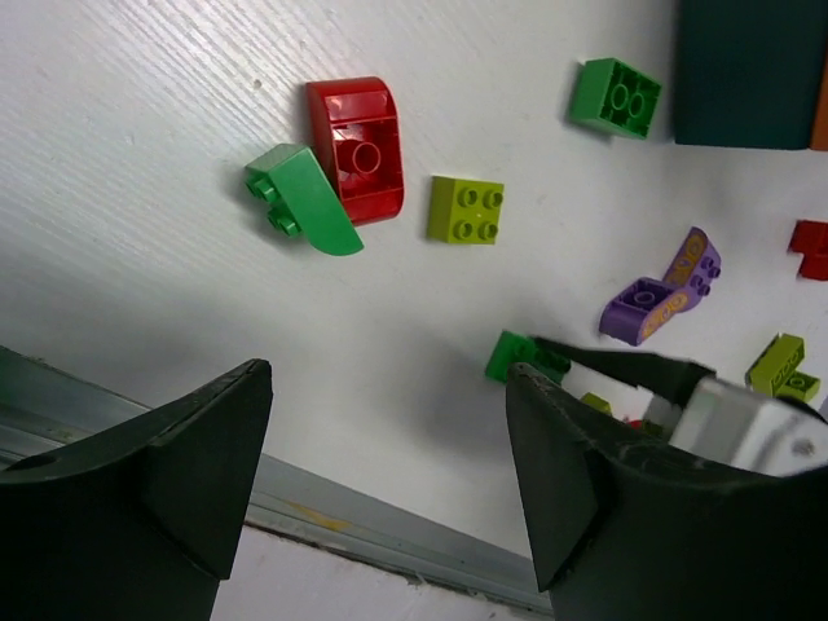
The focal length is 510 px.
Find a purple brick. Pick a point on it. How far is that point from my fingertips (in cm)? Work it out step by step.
Where the fingertips would meet: pixel (386, 372), depth ≈ 14.9 cm
Purple brick: pixel (694, 271), depth ≈ 37.9 cm
Forward = object depth - fingertip depth = 37.9 - 14.9 = 23.0 cm
Right of the fingertips ≈ 22.3 cm
Down from the fingertips ≈ -5.0 cm
Straight-line distance = sqrt(forward^2 + right^2 + down^2) = sqrt(23.0^2 + 22.3^2 + (-5.0)^2) = 32.4 cm
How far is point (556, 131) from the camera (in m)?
0.290
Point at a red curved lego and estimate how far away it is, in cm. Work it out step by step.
Position in the image: (352, 110)
Opposite edges: (347, 79), (370, 221)
Span in the image = sqrt((370 - 347)^2 + (221 - 79)^2) = 144 px
True span ≈ 5.9 cm
Depth = focal length * true span / span in the image = 510 * 5.9 / 144 = 20.9 cm
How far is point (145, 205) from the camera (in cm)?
19.4
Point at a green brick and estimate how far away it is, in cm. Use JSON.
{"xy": [616, 97], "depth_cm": 28.3}
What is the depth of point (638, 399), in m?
0.428
